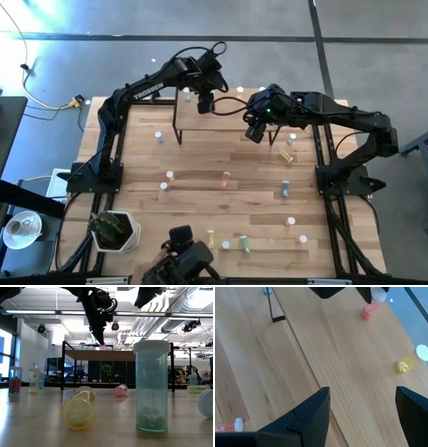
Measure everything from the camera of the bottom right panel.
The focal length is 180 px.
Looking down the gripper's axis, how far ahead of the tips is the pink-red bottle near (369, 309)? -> around 23.7 cm
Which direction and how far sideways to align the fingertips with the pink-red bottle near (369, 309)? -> 2.5 cm to the right
